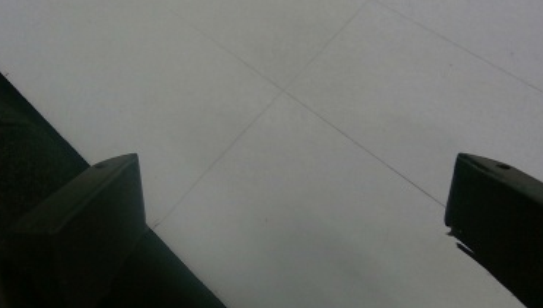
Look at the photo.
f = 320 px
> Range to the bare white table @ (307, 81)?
7.7 inches
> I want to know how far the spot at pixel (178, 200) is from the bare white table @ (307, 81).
4.1 inches
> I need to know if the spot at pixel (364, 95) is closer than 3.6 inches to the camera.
no
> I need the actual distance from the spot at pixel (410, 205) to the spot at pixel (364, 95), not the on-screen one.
2.7 inches
